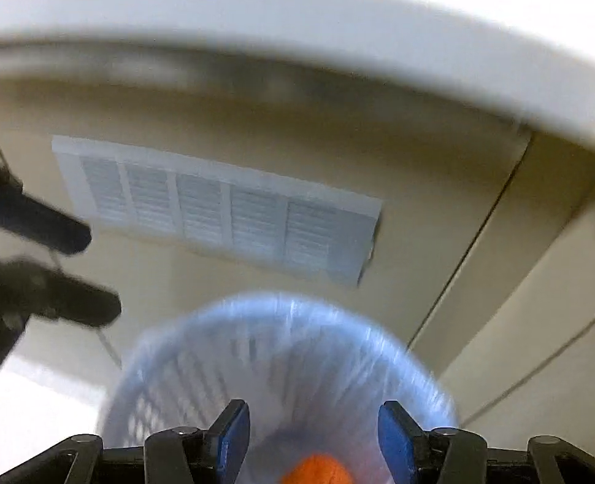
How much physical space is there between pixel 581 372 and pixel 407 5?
157mm

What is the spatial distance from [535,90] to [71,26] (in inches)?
7.99

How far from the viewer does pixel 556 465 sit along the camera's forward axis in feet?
0.223

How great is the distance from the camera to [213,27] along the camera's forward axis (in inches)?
6.74

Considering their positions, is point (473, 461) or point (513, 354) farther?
point (513, 354)

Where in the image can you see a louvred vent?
(216, 210)

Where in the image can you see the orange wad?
[318, 480]

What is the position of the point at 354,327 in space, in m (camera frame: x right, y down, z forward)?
(0.039, 0.059, 0.312)

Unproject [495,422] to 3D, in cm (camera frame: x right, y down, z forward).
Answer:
(11.2, 9.9, 22.7)

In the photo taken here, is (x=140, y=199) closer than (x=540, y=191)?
No

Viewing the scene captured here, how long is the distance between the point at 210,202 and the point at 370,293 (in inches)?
4.92

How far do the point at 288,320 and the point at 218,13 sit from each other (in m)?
0.217

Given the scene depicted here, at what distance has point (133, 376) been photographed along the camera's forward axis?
0.293m

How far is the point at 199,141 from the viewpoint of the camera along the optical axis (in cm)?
25.6

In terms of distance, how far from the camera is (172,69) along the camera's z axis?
222 mm

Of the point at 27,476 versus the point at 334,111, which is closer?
the point at 27,476

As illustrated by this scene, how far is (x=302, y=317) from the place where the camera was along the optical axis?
12.61 inches

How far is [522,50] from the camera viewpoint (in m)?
0.143

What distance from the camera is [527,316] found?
233 millimetres

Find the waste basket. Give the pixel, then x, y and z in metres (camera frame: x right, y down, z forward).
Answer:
(186, 360), at (-0.081, 0.085, 0.322)
